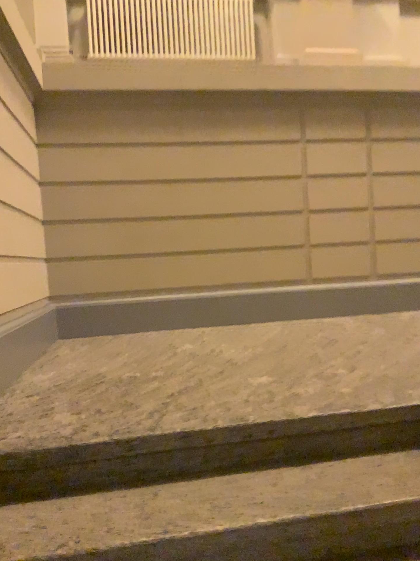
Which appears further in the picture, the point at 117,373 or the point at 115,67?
the point at 115,67

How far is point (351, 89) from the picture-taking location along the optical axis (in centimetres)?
403

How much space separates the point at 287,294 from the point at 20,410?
263 centimetres

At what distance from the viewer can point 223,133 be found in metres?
3.93

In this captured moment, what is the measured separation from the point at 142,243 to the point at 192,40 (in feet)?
6.20

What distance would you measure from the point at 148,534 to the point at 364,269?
340 cm

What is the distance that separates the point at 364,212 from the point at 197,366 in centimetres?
250

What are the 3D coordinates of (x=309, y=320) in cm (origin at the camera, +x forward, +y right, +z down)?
(360, 76, 31)

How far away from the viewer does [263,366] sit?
227 cm

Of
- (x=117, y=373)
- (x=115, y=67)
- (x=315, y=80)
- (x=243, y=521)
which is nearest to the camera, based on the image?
(x=243, y=521)

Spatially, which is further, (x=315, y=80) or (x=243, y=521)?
(x=315, y=80)

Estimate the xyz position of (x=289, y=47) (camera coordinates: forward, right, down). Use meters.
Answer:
(4.10, 0.70, -2.04)

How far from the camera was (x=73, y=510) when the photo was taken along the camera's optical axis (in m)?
1.37

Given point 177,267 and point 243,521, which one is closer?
point 243,521

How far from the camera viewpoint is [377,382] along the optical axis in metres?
1.89

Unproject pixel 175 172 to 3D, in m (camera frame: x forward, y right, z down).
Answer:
(3.88, -0.29, -0.89)

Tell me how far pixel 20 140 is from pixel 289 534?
263 centimetres

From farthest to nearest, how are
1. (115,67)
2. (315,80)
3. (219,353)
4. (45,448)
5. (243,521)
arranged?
1. (315,80)
2. (115,67)
3. (219,353)
4. (45,448)
5. (243,521)

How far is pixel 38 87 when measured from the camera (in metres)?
3.60

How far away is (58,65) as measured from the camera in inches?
142

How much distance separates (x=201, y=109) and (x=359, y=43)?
1.57 metres

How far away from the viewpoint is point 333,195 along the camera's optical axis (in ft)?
13.5

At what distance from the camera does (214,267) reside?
3972 millimetres
